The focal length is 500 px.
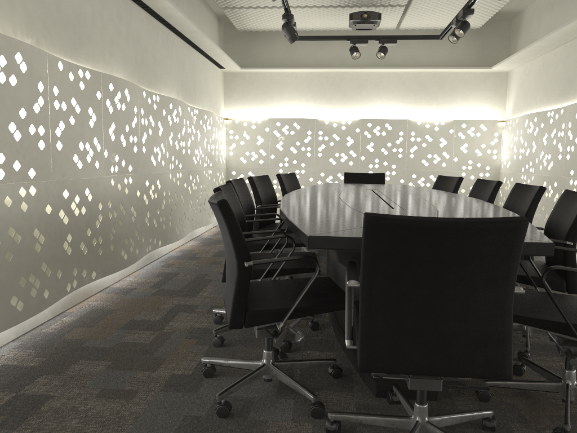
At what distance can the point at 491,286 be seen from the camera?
1327 mm

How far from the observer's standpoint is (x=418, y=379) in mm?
1479

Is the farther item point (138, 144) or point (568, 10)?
point (568, 10)

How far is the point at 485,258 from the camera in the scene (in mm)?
1295

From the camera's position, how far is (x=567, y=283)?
2.23 metres

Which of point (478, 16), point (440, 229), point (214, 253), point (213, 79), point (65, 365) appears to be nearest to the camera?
point (440, 229)

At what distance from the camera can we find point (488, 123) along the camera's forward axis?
6.34 meters

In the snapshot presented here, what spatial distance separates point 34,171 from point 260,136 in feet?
14.5

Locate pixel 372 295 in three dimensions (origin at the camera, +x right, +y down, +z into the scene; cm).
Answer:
(23, 22, 137)

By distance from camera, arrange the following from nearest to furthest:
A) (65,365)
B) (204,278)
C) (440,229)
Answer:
(440,229), (65,365), (204,278)

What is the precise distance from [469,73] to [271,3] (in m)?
2.81

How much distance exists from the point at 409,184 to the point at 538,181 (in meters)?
1.78

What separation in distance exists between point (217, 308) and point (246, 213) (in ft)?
2.10

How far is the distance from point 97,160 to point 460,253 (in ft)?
8.06

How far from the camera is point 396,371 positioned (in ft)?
4.48

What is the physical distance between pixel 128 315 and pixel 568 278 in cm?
224

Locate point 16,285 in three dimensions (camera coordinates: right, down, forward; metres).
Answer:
(-1.27, 0.32, 2.32)

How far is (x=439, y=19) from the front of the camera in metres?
5.71

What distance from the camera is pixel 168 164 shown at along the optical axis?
443cm

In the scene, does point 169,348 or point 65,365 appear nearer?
point 65,365

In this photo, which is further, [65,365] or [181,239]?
[181,239]

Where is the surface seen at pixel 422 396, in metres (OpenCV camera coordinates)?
(0.41, 0.55, 1.52)

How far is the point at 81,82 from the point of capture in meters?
3.00
